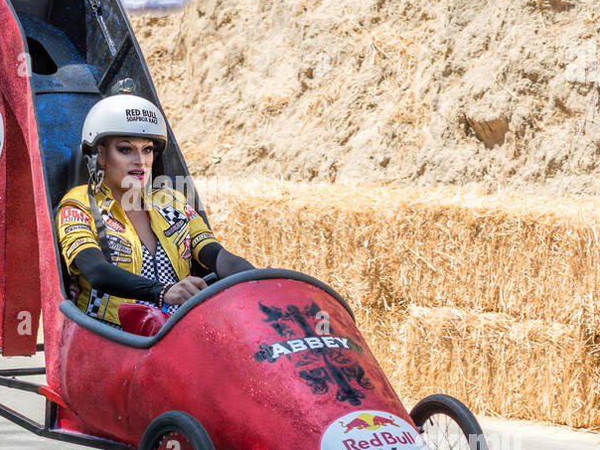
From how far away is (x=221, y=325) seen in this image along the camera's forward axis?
17.6ft

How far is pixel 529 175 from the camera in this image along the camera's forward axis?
12829 mm

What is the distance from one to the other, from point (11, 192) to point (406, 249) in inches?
122

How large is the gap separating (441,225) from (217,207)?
1.95 metres

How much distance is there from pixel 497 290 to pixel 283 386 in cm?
402

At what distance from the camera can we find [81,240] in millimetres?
6178

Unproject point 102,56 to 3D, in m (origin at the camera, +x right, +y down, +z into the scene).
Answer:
(-1.08, -0.93, 7.73)

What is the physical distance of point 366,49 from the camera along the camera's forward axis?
15.3 metres

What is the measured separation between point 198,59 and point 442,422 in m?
10.6

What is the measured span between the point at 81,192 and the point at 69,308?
608 millimetres

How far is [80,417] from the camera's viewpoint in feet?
19.7

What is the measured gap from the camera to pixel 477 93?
13447 mm

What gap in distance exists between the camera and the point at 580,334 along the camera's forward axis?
855 centimetres

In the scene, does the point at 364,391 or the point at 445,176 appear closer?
the point at 364,391

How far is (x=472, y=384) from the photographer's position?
358 inches

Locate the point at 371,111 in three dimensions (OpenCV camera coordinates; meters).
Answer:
(0.72, -1.16, 14.70)

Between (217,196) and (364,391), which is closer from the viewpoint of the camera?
(364,391)

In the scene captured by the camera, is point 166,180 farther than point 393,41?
No

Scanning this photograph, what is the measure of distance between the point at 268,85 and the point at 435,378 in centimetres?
735

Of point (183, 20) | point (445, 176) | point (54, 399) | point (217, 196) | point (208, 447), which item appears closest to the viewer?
point (208, 447)

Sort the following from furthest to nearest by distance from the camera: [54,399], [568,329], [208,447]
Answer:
[568,329] → [54,399] → [208,447]

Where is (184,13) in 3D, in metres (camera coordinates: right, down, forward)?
(-1.45, -2.64, 17.69)

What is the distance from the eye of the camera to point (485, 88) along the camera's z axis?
13406 mm
